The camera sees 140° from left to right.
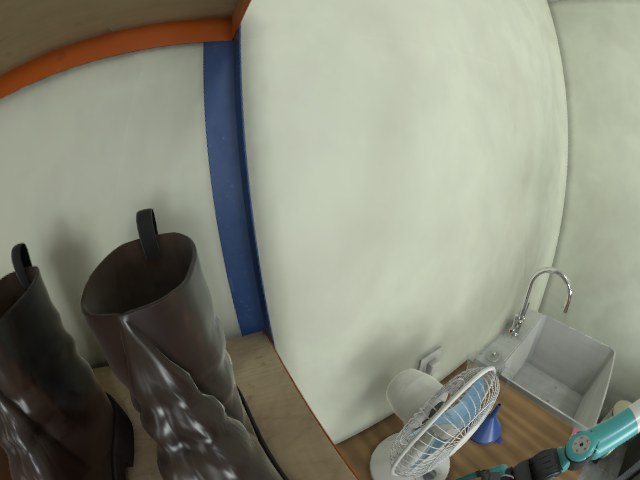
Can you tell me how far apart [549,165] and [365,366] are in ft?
3.694

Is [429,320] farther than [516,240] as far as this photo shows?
No

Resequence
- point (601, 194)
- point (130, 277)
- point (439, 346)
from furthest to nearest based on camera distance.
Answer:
1. point (601, 194)
2. point (439, 346)
3. point (130, 277)

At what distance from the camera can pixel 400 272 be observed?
1.509 ft

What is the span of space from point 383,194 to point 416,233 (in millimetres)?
114

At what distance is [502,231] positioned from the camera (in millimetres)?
645

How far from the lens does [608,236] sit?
0.831 metres

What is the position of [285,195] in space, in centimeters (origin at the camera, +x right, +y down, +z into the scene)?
(-4.3, -5.6, 32.2)

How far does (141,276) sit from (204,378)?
0.344ft

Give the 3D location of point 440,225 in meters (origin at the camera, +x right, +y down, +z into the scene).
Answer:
(0.240, -0.029, 0.482)

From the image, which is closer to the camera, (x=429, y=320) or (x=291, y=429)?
(x=291, y=429)

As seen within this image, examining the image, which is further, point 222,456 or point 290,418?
point 290,418

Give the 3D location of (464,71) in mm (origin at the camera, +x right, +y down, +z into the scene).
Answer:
(307, -358, 415)

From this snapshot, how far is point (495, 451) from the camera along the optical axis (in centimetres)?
42.7

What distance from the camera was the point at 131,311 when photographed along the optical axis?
8.6 cm

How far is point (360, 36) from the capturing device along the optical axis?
301 millimetres

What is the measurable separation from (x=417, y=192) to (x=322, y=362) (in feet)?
1.130

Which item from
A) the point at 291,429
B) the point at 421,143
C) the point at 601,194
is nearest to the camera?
the point at 291,429

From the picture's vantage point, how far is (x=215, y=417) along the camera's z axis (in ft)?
0.335

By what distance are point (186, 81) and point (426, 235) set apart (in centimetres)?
45.8

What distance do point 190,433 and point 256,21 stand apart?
391 mm

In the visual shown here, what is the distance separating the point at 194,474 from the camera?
83 millimetres

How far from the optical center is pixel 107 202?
0.729ft
